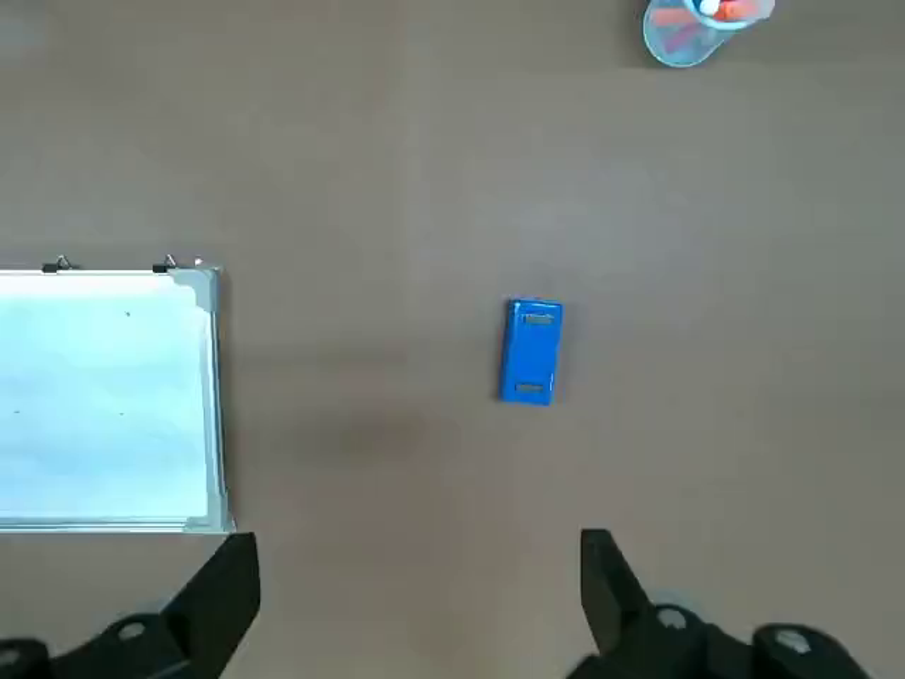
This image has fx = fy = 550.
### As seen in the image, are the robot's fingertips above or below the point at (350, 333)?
below

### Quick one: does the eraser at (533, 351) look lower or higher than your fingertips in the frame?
higher

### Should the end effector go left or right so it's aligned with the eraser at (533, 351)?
right

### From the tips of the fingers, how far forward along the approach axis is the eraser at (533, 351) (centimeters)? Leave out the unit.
41.4

